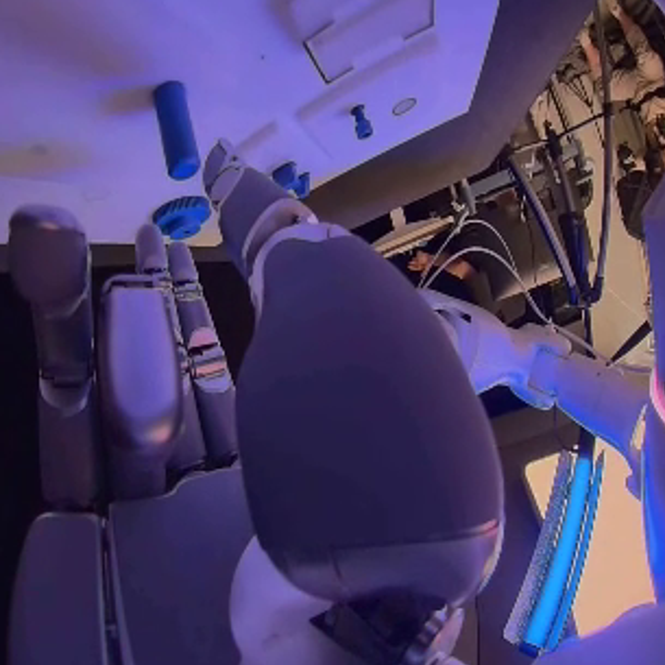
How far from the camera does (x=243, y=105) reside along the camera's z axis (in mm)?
159

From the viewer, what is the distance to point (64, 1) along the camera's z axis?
0.148ft

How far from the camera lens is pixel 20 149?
0.084m

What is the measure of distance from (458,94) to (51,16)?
329 mm

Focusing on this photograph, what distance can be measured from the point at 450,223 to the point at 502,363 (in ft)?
4.187

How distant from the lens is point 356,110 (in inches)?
8.05

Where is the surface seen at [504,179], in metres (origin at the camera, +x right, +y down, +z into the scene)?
(0.833, -0.531, 1.208)

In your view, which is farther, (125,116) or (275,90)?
(275,90)

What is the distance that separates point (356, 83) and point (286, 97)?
0.051 metres

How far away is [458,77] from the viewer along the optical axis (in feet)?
0.726

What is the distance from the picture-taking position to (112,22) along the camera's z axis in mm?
66

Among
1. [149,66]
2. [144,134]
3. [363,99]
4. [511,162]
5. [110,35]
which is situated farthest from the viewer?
[511,162]

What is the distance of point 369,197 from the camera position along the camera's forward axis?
518 millimetres

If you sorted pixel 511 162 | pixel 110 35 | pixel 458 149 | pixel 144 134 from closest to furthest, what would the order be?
pixel 110 35 → pixel 144 134 → pixel 458 149 → pixel 511 162

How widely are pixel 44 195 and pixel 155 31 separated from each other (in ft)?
0.457

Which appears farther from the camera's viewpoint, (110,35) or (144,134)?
(144,134)

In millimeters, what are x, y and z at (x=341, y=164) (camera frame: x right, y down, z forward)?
(15, -150, 312)

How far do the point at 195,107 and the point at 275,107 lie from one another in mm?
58

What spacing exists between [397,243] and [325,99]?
1.659 metres

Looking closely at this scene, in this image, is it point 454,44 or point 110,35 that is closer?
point 110,35

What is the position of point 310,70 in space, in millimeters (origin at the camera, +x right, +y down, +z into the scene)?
(-7, -130, 154)

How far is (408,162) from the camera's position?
0.412 m

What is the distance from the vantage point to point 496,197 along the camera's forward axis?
4.575ft
